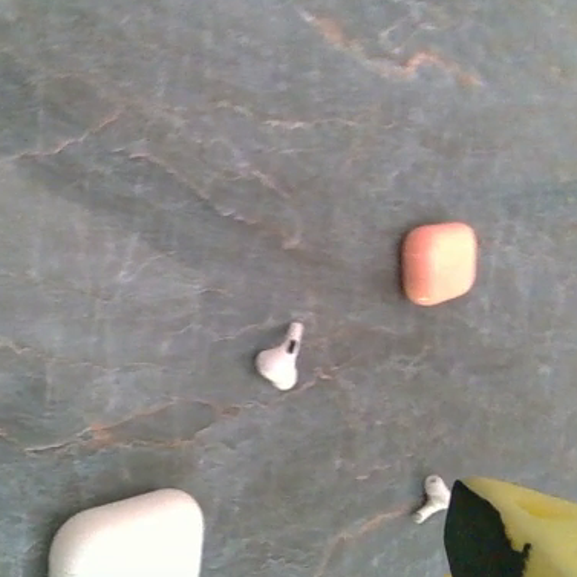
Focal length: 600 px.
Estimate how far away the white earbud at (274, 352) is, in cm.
25.3
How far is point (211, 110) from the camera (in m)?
0.24
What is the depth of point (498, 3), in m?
0.40
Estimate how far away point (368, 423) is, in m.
0.33
